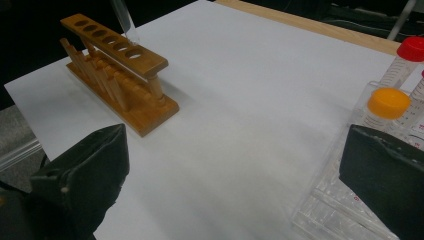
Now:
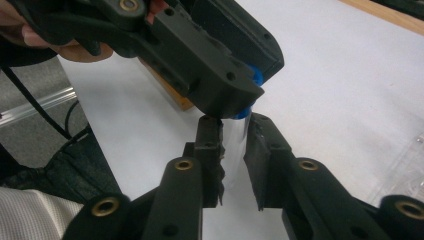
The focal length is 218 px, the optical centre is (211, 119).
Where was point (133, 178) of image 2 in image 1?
hidden
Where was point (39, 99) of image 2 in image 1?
[8, 153]
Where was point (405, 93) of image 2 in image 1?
[333, 89]
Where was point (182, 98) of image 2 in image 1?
[137, 125]
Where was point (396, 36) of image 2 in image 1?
[322, 43]
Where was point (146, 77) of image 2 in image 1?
[105, 112]
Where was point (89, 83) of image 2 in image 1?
[50, 126]
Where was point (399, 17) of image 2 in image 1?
[325, 27]
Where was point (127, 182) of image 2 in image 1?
hidden
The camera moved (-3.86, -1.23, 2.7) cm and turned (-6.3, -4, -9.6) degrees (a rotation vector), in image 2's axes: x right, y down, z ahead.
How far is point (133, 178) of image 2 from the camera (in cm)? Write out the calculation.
Match in image 1: hidden, so can't triangulate
Depth ~ 21.6 cm
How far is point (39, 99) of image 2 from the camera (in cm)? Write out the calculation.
Match in image 1: (8, 153)
Lens distortion: small
With the camera's turn undone = (8, 153) rotated by (6.3, 4, 9.6) degrees = (34, 97)
Disparity in x = 34 - 39 = -5 px, too small to triangulate
Depth ~ 108.3 cm
